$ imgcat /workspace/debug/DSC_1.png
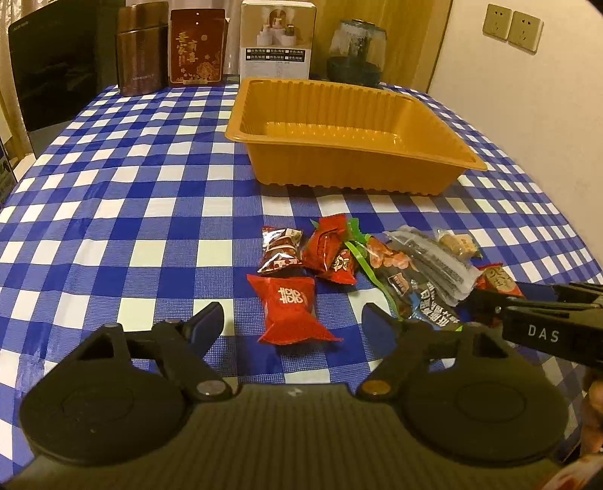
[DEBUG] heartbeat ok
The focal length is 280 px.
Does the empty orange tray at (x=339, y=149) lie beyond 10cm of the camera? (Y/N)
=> Y.
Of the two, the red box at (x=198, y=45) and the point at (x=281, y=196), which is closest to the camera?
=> point at (x=281, y=196)
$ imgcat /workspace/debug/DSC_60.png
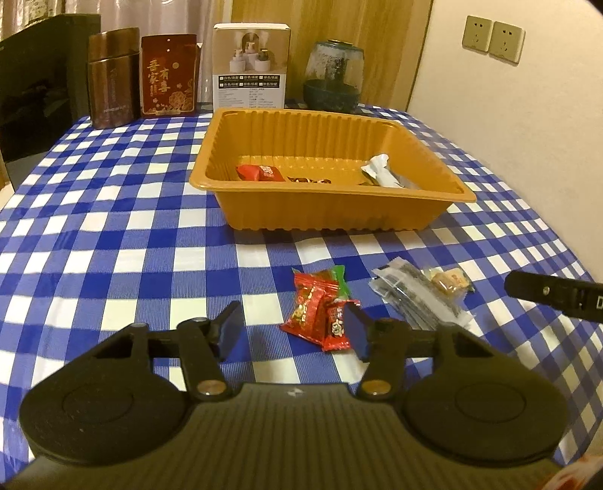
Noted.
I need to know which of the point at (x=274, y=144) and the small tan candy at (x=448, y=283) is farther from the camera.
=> point at (x=274, y=144)
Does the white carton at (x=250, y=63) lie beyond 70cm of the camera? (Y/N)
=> N.
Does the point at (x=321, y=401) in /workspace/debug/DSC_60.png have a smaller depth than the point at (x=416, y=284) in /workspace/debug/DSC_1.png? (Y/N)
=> Y.
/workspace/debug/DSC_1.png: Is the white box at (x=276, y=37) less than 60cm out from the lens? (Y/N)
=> Y.
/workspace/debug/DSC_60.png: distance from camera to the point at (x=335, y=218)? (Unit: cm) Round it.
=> 26
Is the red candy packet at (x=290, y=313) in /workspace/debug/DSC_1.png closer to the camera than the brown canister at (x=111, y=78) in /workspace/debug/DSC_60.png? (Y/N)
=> Y.
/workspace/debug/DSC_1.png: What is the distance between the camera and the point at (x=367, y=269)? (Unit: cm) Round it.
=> 20
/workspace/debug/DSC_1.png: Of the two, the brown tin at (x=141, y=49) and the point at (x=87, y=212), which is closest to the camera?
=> point at (x=87, y=212)
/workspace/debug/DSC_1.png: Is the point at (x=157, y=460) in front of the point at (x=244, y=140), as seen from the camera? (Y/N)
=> Y.
